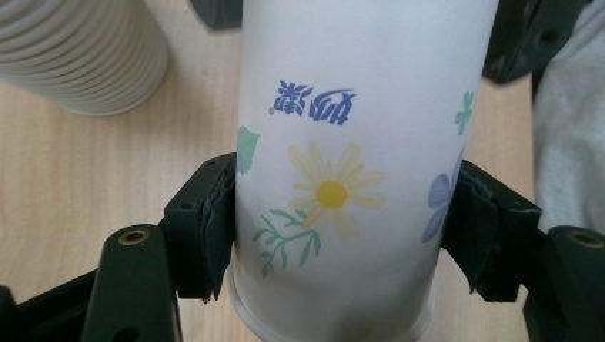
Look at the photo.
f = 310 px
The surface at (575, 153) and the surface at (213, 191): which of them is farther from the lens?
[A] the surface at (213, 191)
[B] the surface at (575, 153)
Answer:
[B] the surface at (575, 153)
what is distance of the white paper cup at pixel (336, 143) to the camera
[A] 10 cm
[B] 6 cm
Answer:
[B] 6 cm
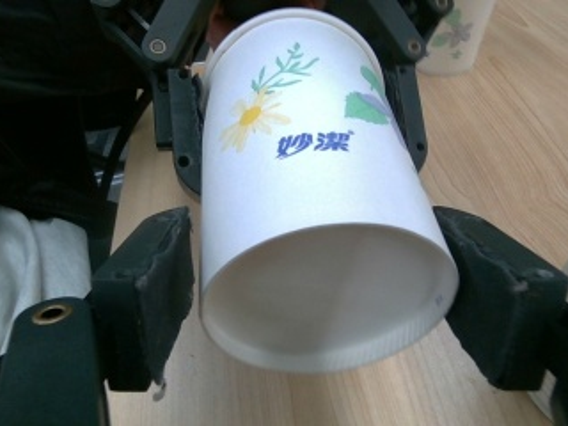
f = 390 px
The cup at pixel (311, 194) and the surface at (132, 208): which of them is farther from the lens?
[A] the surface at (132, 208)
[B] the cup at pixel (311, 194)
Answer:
[A] the surface at (132, 208)
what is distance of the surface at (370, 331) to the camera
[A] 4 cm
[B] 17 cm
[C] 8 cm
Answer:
[C] 8 cm
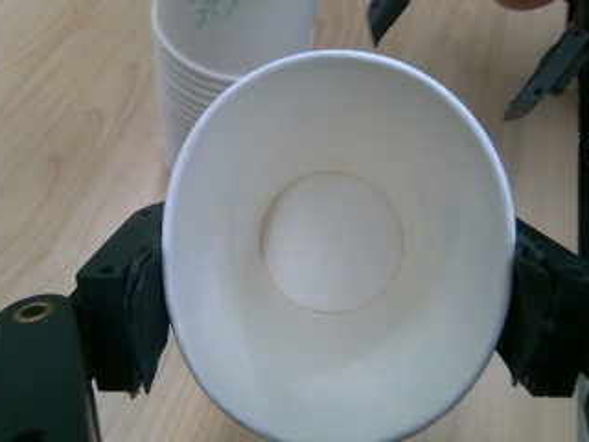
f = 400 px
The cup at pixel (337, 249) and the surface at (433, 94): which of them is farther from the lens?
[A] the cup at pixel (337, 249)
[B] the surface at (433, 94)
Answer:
[A] the cup at pixel (337, 249)
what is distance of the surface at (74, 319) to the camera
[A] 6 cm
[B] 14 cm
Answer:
[A] 6 cm
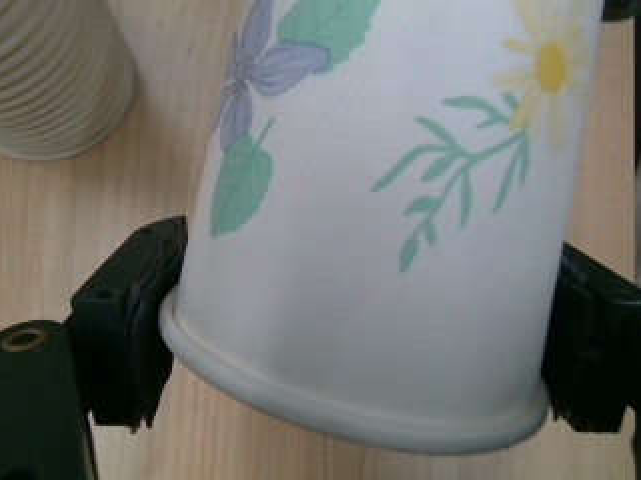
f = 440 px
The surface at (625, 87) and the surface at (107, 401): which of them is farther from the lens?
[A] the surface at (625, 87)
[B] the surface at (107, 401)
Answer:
[A] the surface at (625, 87)
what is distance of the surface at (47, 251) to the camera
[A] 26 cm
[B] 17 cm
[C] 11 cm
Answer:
[B] 17 cm
